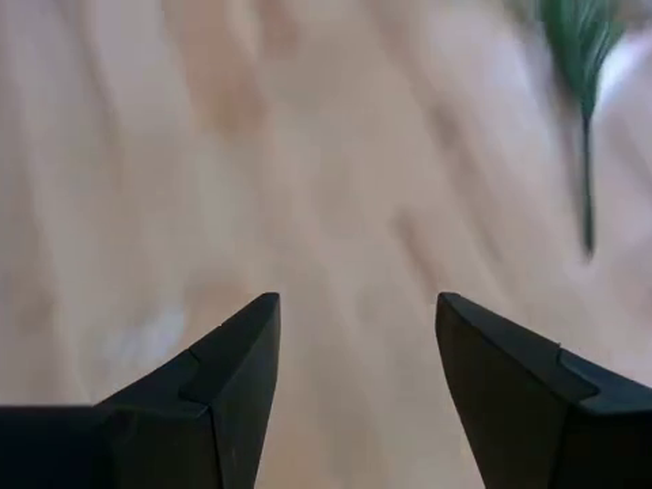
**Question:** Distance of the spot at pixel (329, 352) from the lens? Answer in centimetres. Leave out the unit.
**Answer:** 21.9

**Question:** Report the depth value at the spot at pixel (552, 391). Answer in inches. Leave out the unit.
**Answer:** 2.4

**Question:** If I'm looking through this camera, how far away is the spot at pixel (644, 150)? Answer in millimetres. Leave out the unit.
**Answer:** 286

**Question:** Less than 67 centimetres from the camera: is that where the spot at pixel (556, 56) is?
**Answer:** yes

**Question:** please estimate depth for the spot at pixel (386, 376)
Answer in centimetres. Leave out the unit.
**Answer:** 21.7

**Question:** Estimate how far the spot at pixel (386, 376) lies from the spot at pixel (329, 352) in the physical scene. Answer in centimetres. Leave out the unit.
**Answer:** 3.0

